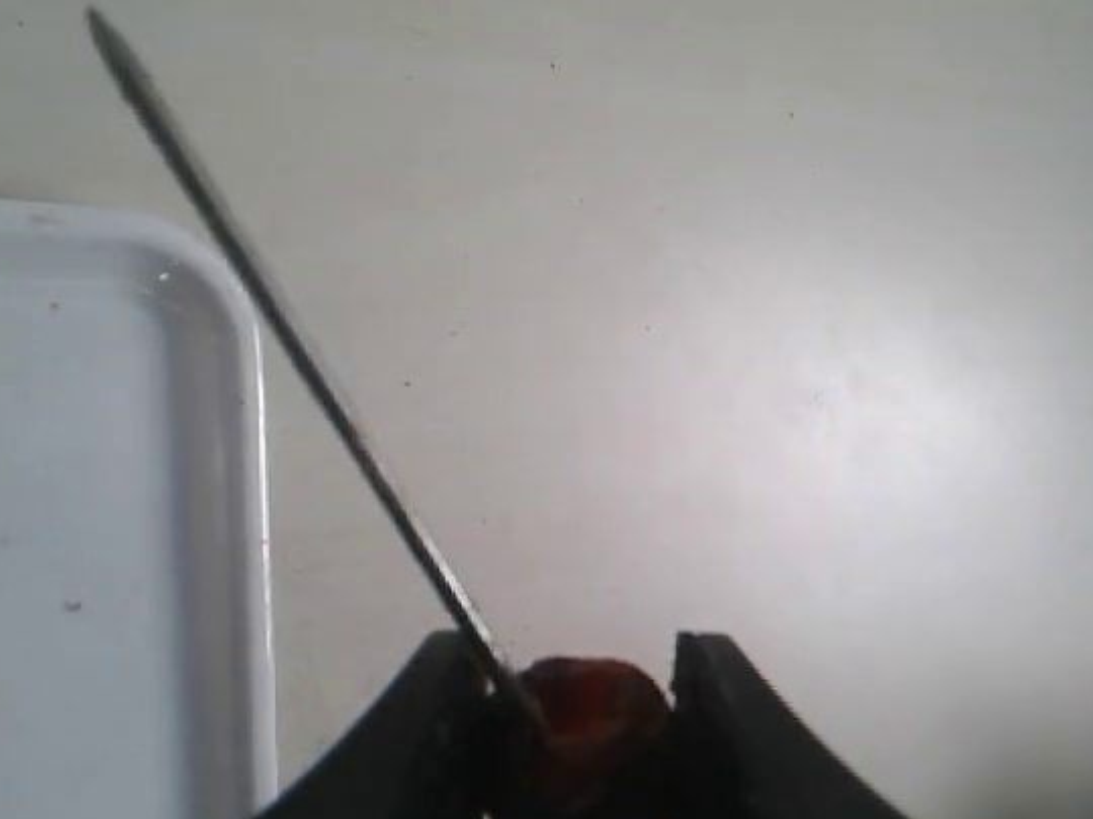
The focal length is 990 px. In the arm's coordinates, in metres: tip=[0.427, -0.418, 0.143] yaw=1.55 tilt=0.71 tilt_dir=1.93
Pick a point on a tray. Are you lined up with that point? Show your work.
Tray: pixel (108, 739)
Spot straight below the gripper: (592, 704)
Offset right in the picture ≈ -0.019 m
Offset up in the picture ≈ -0.050 m
Picture right, in the arm's axes = (cos(yaw), sin(yaw)) = (cos(1.55), sin(1.55)) = (0.021, 1.000)
Picture up, in the arm's axes = (-sin(yaw), cos(yaw)) = (-1.000, 0.021)
Move = offset right × picture right + offset up × picture up = -0.019 × (0.021, 1.000) + (-0.050) × (-1.000, 0.021) = (0.050, -0.020) m
Target = tip + move = (0.427, -0.418) + (0.050, -0.020) = (0.477, -0.438) m
Length of the move = √(0.050² + (-0.020)²) = 0.054 m
Lined up (within 0.02 m)? 0.054 ≥ 0.02, so no
